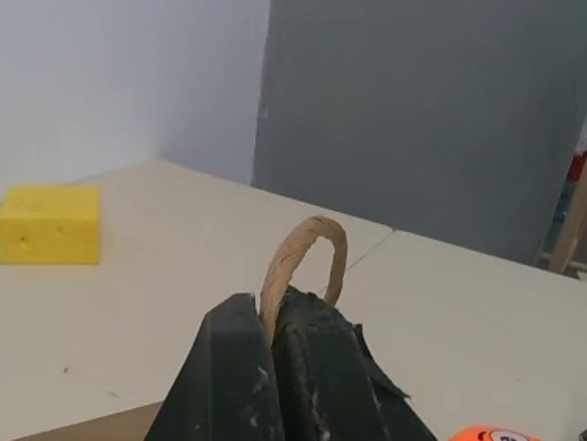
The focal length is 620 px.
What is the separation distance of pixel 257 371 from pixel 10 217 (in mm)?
537

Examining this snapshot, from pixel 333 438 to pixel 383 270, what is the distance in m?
0.596

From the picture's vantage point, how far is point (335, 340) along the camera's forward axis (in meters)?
0.076

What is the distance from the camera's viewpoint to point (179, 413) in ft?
0.217

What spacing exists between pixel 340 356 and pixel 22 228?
534 mm

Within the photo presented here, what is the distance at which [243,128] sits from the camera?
3.580 feet

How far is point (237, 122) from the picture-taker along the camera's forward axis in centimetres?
106.9

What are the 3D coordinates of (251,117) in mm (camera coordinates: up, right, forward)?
(180, -76, 1102)

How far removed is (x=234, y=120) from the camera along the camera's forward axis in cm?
105.8

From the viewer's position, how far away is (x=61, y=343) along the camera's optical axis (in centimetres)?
44.2

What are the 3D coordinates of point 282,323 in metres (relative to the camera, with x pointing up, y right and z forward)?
(-0.014, -0.001, 0.081)

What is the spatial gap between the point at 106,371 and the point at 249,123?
0.738 metres

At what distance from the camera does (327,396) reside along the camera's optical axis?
0.066m

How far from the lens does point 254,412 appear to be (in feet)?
0.204

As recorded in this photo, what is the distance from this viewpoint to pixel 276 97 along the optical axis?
109.3 centimetres

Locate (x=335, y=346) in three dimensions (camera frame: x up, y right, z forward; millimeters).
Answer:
(-15, 5, 75)
